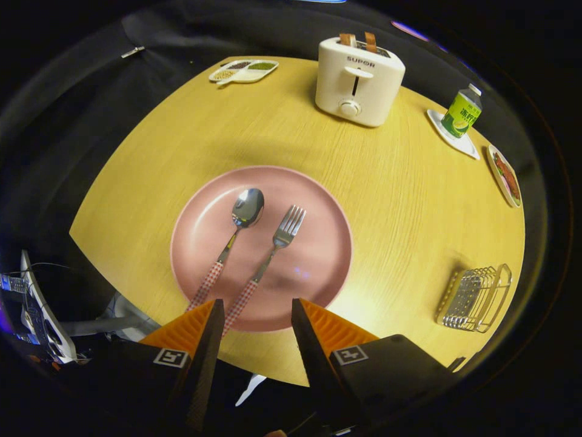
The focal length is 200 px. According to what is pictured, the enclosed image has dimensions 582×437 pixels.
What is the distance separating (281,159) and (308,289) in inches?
8.24

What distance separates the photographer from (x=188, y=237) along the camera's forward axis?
22.7 centimetres

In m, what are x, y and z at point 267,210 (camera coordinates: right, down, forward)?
(-0.029, -0.012, 0.249)

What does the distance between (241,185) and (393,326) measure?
11.73 inches

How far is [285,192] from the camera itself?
254 mm

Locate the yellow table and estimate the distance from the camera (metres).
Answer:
[411, 201], 0.262 metres

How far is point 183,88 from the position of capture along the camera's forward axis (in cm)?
39.0

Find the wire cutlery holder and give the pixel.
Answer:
(474, 297)

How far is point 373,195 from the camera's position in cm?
26.7

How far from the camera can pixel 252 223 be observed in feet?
0.780

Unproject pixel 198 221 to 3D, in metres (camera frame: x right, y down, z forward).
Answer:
(-0.118, 0.003, 0.236)

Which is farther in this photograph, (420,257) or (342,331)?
(420,257)

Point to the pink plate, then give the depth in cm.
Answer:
[322,243], 23.2 cm

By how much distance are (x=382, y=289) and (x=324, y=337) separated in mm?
169

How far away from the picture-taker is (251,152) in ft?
0.962

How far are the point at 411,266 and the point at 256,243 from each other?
0.695 feet

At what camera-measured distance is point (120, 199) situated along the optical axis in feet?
0.881

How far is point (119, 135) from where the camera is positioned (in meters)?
0.521

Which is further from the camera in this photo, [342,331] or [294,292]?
[294,292]

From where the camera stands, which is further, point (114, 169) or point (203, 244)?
point (114, 169)

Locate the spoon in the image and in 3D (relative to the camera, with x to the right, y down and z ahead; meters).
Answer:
(231, 240), at (-0.071, 0.030, 0.231)
